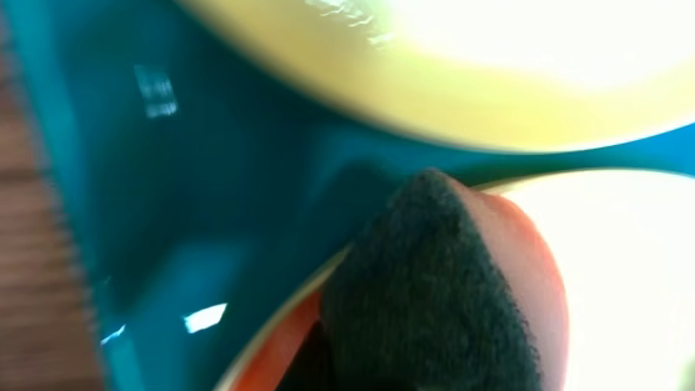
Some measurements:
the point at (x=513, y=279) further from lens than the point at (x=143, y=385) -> no
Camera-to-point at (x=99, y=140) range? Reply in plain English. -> It's about 3.4 inches away.
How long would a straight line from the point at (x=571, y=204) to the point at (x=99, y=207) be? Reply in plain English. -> The distance is about 4.7 inches.
